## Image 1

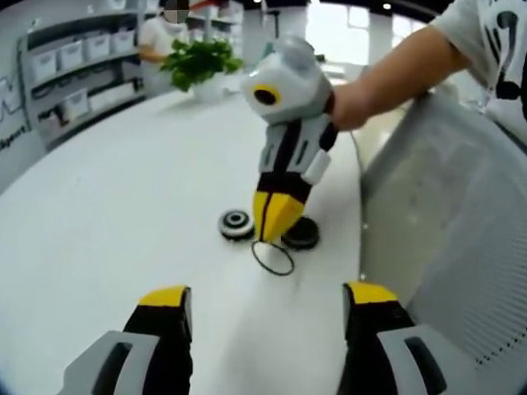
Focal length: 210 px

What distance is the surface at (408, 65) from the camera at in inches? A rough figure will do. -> 7 in
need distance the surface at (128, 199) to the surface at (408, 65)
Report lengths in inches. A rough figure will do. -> 18 in
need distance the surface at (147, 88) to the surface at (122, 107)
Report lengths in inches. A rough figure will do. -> 28 in
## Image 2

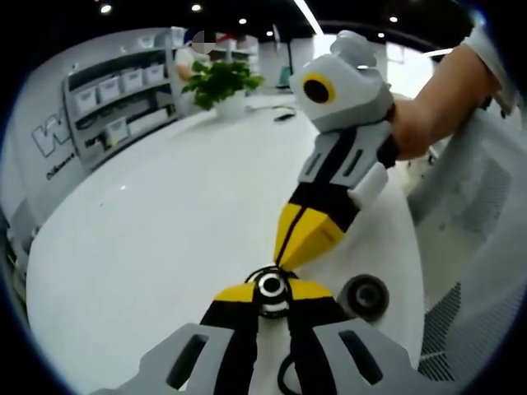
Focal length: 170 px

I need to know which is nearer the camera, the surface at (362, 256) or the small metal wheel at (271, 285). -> the small metal wheel at (271, 285)
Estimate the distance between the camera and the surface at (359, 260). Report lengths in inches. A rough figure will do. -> 6 in
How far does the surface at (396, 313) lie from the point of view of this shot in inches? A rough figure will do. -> 4 in
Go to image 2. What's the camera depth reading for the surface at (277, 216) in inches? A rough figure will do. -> 8 in
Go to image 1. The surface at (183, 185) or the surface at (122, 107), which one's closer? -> the surface at (183, 185)
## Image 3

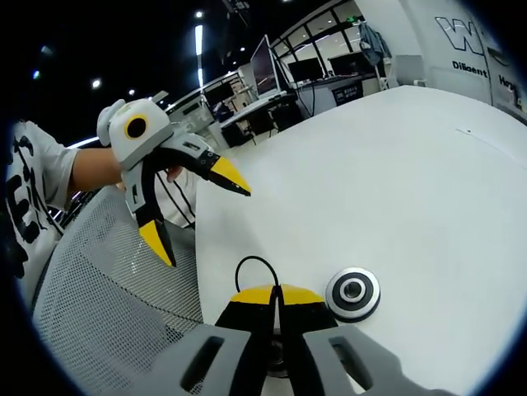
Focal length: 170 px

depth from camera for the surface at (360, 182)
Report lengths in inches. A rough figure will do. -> 8 in
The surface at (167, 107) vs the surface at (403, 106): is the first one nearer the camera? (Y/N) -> N
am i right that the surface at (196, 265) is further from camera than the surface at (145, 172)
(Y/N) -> Y
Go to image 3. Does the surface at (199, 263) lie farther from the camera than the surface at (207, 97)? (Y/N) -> N
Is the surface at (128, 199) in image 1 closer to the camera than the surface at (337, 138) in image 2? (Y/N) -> N
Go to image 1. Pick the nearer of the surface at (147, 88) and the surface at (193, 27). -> the surface at (147, 88)
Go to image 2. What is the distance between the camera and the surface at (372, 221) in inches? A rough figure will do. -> 7 in
